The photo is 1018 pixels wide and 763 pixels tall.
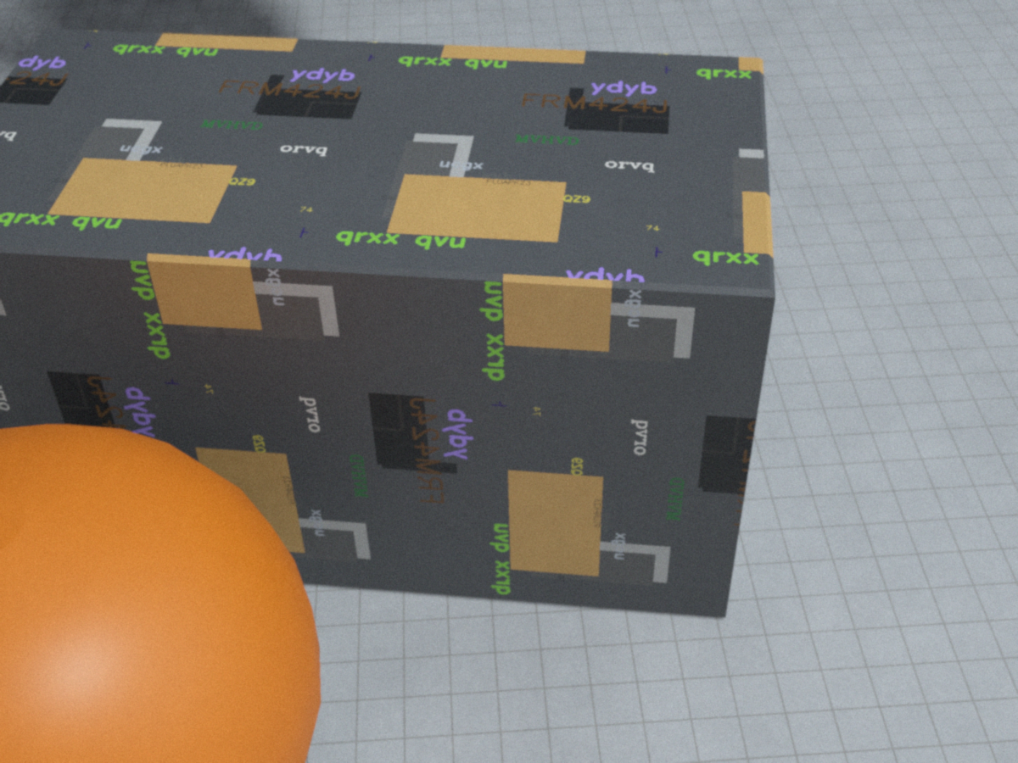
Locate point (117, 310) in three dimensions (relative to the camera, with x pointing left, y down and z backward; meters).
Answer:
(0.060, -0.011, -0.200)

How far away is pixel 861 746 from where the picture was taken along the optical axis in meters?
0.22

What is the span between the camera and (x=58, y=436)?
0.590ft

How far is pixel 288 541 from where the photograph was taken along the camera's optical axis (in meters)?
0.23

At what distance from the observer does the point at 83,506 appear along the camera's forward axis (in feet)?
0.55

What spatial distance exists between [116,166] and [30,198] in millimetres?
14

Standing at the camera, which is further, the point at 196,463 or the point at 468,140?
the point at 468,140

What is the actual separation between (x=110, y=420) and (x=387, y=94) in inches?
2.85

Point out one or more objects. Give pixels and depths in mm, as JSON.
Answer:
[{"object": "box", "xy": [406, 297], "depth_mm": 192}]

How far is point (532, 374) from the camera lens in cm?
19.9

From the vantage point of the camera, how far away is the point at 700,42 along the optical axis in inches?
15.37

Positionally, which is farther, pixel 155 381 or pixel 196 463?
pixel 155 381

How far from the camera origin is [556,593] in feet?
0.77

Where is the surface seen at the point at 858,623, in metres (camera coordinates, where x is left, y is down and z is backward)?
(-0.063, 0.043, -0.234)

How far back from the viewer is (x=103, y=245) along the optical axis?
195 mm

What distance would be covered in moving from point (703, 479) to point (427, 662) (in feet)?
0.20

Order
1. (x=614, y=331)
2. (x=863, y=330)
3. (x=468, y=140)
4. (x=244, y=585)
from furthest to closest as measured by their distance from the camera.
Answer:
(x=863, y=330) → (x=468, y=140) → (x=614, y=331) → (x=244, y=585)

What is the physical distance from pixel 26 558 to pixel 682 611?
11.9 centimetres
